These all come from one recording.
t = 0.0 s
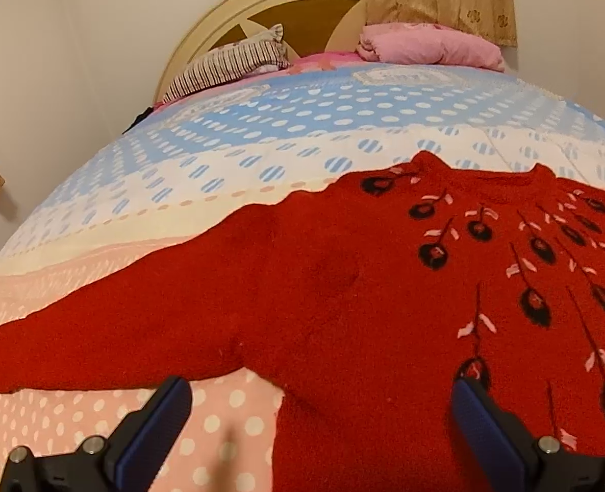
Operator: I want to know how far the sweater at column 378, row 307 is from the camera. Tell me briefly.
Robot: 0.168 m, roughly.
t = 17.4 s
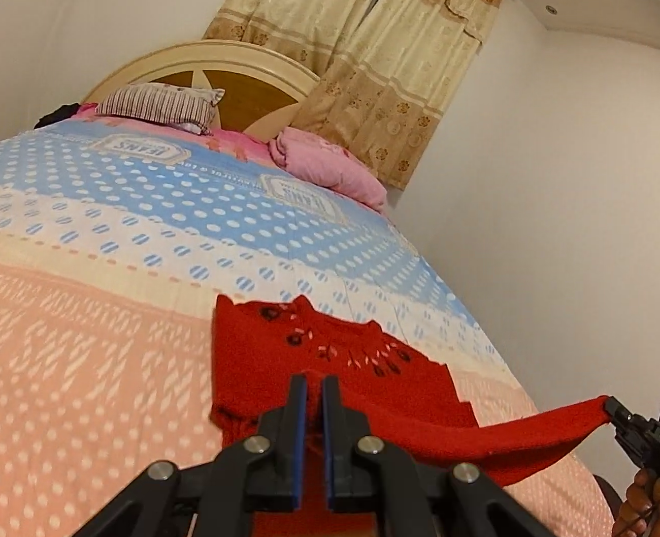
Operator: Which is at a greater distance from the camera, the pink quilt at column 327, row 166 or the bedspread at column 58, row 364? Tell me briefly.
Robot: My answer is the pink quilt.
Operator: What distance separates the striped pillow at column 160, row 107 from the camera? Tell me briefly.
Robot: The camera is 1.170 m from the striped pillow at column 160, row 107.
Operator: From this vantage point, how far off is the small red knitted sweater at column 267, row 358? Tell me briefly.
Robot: 0.343 m.
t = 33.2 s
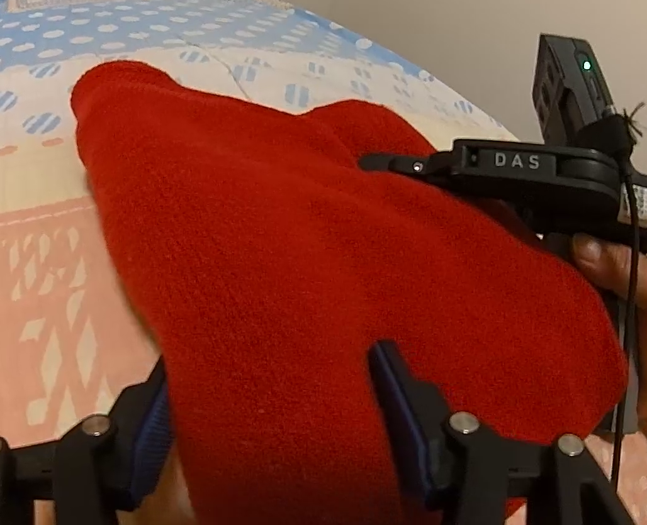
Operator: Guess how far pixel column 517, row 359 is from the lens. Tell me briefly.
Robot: 0.135 m or so.
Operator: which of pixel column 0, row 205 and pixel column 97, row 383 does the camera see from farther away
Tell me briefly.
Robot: I think pixel column 0, row 205.
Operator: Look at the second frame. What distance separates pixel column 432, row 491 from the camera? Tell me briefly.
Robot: Looks like 0.062 m.
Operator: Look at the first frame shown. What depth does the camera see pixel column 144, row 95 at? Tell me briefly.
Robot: The depth is 1.636 m.
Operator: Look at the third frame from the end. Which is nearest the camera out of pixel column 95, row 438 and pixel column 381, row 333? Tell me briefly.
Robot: Pixel column 95, row 438 is closer.
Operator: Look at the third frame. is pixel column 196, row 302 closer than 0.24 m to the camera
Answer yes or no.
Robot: Yes.
